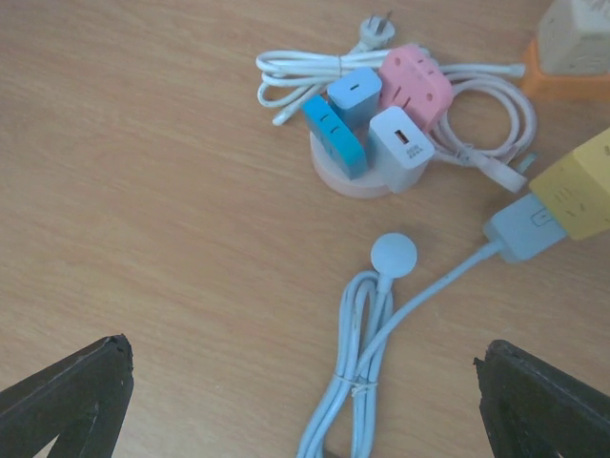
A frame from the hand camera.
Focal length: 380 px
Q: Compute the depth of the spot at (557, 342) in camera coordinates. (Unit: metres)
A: 0.303
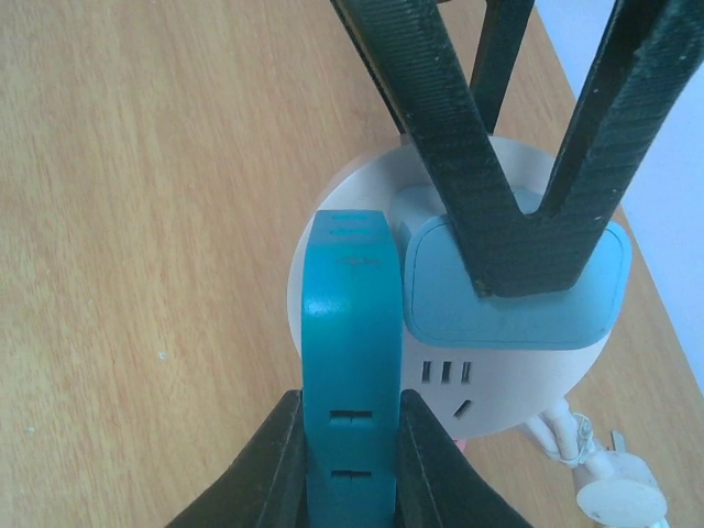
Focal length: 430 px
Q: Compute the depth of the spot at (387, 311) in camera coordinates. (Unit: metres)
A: 0.069
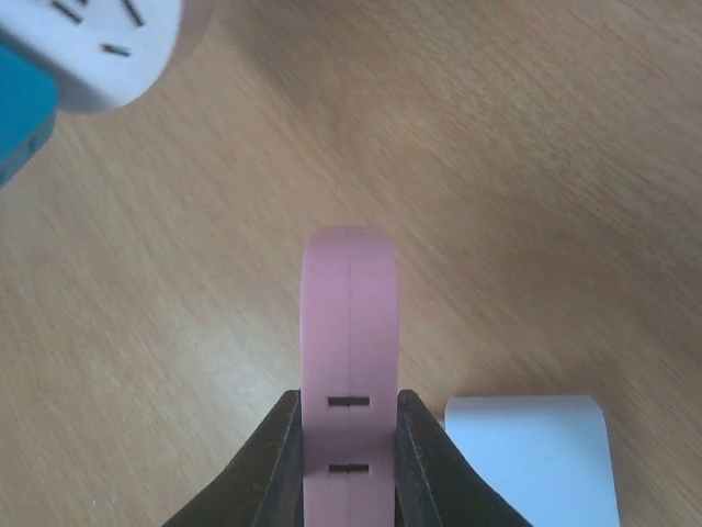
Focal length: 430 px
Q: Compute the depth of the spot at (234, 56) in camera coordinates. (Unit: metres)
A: 0.222
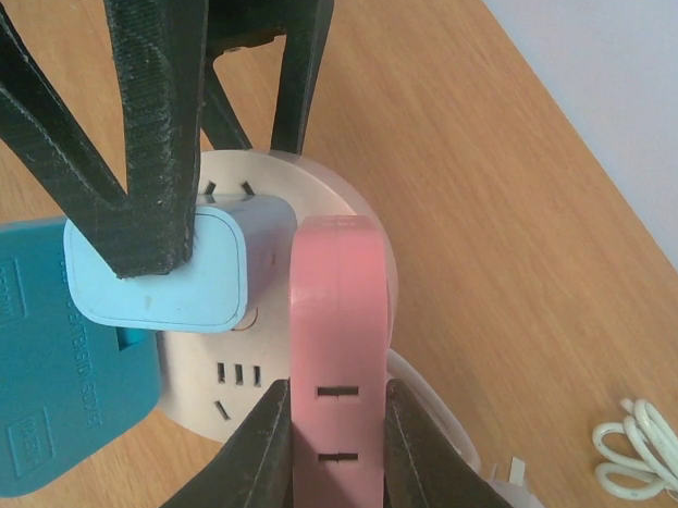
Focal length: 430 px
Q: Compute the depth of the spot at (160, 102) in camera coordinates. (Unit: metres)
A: 0.075
